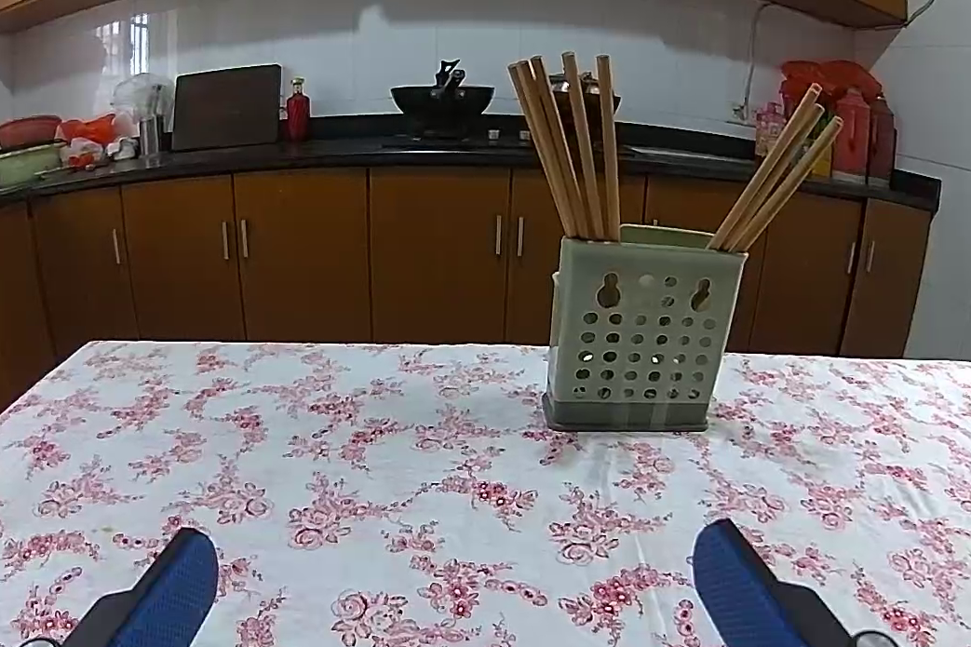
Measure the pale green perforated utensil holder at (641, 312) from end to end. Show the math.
True size: about 15.7 cm
Endpoints: (635, 430), (654, 226)
Size in the image = sqrt((654 - 635)^2 + (430 - 226)^2) = 205 px
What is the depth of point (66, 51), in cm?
173.5
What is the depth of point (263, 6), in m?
1.739
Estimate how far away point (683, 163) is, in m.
1.507
